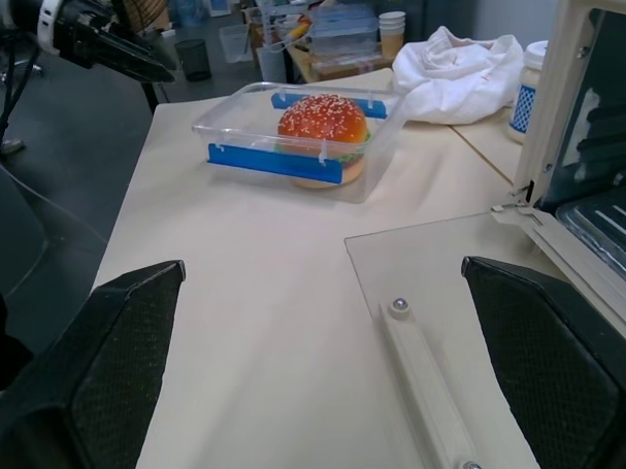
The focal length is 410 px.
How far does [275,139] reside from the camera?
0.379 m

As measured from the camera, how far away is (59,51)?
0.371 metres

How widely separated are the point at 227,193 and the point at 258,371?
22.8cm

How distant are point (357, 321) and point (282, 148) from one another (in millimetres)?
179

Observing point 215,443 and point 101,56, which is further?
point 101,56

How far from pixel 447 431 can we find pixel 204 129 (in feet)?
1.078

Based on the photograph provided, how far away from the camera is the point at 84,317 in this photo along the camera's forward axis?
0.068 meters

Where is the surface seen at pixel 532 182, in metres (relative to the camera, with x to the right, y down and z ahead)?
(0.167, -0.039, 0.311)

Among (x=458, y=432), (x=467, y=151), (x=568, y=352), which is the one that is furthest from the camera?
(x=467, y=151)

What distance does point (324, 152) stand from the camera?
1.198ft

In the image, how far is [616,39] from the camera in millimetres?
245

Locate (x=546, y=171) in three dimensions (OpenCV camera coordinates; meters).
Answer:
(0.171, -0.046, 0.300)

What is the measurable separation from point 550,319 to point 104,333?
2.91 inches

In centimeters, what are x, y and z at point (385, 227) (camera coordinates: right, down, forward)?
(6.6, -0.7, 37.3)

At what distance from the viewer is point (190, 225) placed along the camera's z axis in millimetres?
401

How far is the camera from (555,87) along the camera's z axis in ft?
0.875

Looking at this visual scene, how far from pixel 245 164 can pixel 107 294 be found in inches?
13.23

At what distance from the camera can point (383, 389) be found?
0.809 feet

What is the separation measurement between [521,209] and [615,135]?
0.078 metres

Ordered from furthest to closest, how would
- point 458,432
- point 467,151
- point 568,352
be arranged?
point 467,151
point 458,432
point 568,352

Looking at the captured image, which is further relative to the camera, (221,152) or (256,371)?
(221,152)

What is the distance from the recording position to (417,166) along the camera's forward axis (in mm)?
449

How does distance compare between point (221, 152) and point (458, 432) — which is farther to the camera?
point (221, 152)
